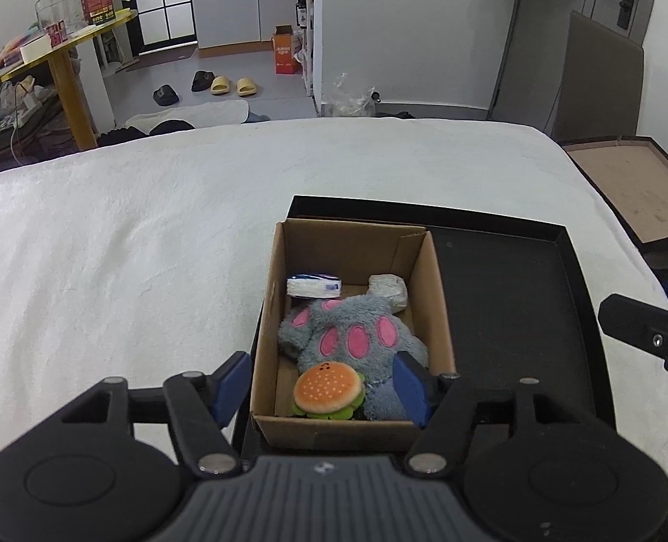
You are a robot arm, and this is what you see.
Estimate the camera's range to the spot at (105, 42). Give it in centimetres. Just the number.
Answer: 204.5
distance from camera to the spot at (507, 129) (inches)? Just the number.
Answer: 27.8
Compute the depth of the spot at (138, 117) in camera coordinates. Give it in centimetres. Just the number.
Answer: 158.7
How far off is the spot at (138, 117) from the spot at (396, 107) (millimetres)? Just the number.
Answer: 1347
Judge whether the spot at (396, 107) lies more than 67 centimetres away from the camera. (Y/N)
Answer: Y
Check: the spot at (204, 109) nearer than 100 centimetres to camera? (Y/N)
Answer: N
